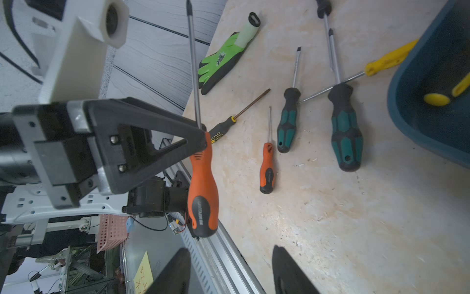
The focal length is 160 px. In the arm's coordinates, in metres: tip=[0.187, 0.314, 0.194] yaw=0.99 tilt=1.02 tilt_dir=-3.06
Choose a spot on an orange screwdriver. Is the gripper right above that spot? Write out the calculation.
Orange screwdriver: pixel (203, 194)
Spot straight below the gripper: (330, 226)
Error right in the picture: about -0.060 m
Error up in the picture: about 0.033 m
Picture right, in the arm's axes = (cos(yaw), sin(yaw)) = (cos(0.99), sin(0.99)) = (0.549, 0.836)
Picture up, in the arm's axes = (-sin(yaw), cos(yaw)) = (-0.836, 0.549)
Move = error right * picture right + error up * picture up = -0.060 * (0.549, 0.836) + 0.033 * (-0.836, 0.549) = (-0.061, -0.032) m
New position = tip + move = (0.187, 0.314) + (-0.061, -0.032) = (0.126, 0.282) m
Distance to move = sqrt((-0.061)^2 + (-0.032)^2) = 0.069 m
Lined up (within 0.02 m)? 0.069 >= 0.02, so no
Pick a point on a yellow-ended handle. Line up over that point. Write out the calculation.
Yellow-ended handle: pixel (394, 58)
Spot straight below the gripper: (330, 226)
Error right in the picture: about 0.095 m
Error up in the picture: about 0.177 m
Picture right, in the arm's axes = (cos(yaw), sin(yaw)) = (cos(0.99), sin(0.99)) = (0.549, 0.836)
Picture up, in the arm's axes = (-sin(yaw), cos(yaw)) = (-0.836, 0.549)
Move = error right * picture right + error up * picture up = 0.095 * (0.549, 0.836) + 0.177 * (-0.836, 0.549) = (-0.096, 0.177) m
New position = tip + move = (0.187, 0.314) + (-0.096, 0.177) = (0.091, 0.491) m
Distance to move = sqrt((-0.096)^2 + 0.177^2) = 0.201 m
Lined up before moving (within 0.02 m)? 0.201 >= 0.02, so no
